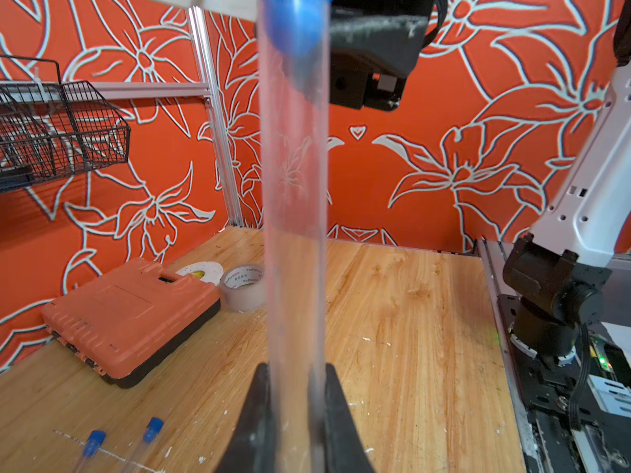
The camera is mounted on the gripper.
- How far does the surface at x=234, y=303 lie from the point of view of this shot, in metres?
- 0.501 m
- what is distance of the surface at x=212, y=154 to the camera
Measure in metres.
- 0.831 m
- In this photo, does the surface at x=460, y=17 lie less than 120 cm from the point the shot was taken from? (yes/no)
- yes
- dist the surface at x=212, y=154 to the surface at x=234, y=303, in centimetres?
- 52.5 cm
